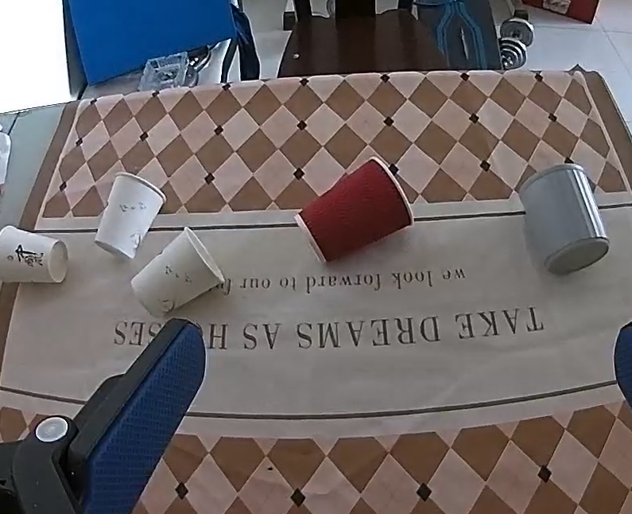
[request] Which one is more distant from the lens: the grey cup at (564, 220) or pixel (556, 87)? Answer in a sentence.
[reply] Looking at the grey cup at (564, 220) and pixel (556, 87), the one further back is pixel (556, 87).
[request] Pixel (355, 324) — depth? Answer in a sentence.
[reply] From where the picture was taken, pixel (355, 324) is about 51.8cm away.
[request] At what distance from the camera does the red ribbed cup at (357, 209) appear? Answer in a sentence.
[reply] The depth at the red ribbed cup at (357, 209) is 50.4cm.
